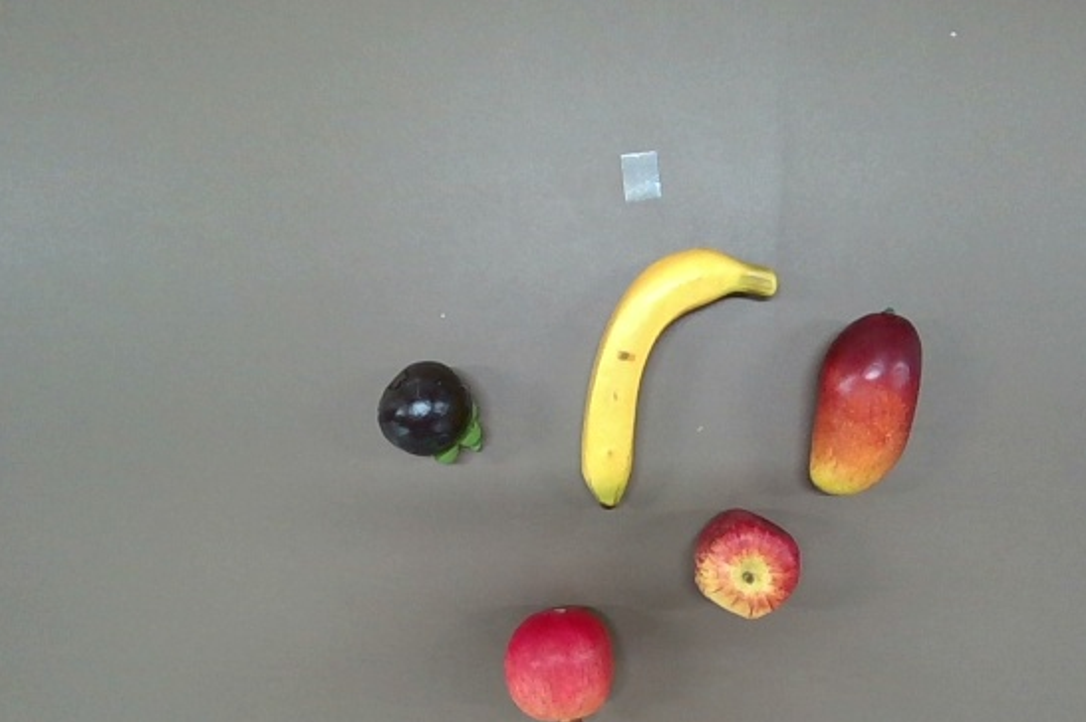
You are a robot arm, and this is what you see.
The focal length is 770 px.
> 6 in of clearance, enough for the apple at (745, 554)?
yes
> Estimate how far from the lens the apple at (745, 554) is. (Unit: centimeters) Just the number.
49.2
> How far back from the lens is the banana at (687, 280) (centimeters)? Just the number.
49.1
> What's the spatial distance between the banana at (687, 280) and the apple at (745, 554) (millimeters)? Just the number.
179
